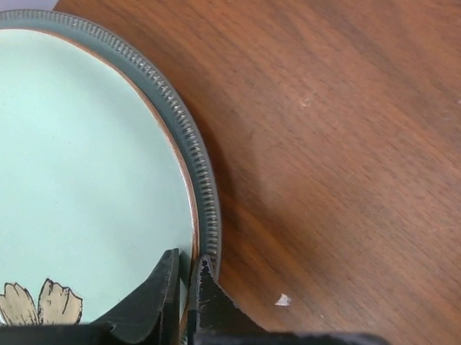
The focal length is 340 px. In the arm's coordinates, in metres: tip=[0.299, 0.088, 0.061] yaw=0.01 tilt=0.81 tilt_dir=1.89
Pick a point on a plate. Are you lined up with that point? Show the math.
Plate: at (58, 189)
Going straight down, the gripper lands at: (216, 241)
Offset right in the picture ≈ -0.082 m
Offset up in the picture ≈ 0.030 m
Picture right, in the arm's axes = (cos(yaw), sin(yaw)) = (cos(0.01), sin(0.01)) = (1.000, 0.010)
Picture up, in the arm's axes = (-sin(yaw), cos(yaw)) = (-0.010, 1.000)
Move = offset right × picture right + offset up × picture up = -0.082 × (1.000, 0.010) + 0.030 × (-0.010, 1.000) = (-0.082, 0.029) m
New position = tip + move = (0.299, 0.088) + (-0.082, 0.029) = (0.217, 0.117) m
Length of the move = √((-0.082)² + 0.029²) = 0.087 m
Lined up (within 0.02 m)? 0.087 ≥ 0.02, so no
